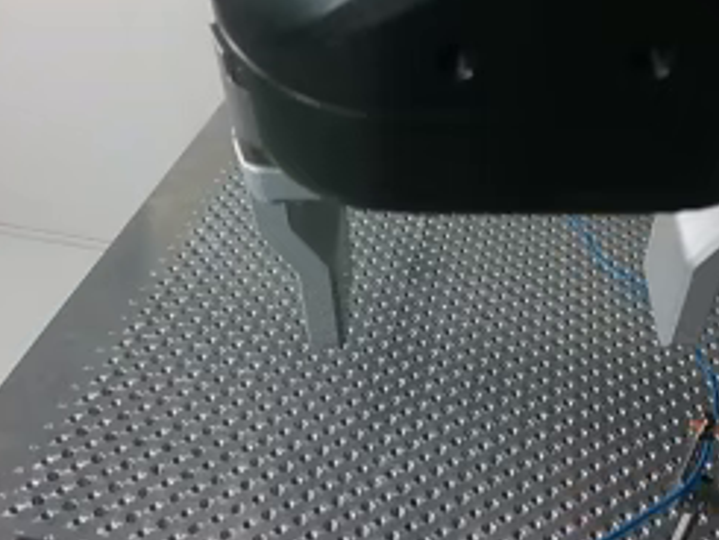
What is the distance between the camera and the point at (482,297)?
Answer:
It's roughly 768 millimetres from the lens.
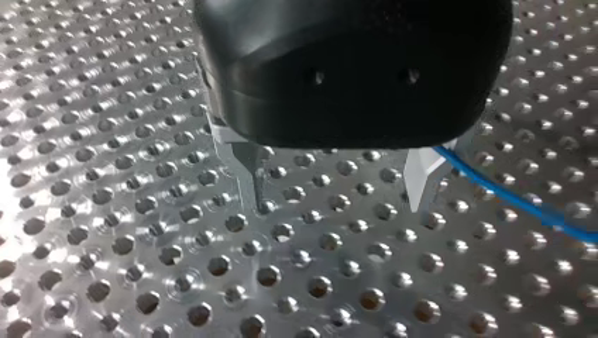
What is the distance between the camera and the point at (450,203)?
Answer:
It's roughly 187 millimetres from the lens.
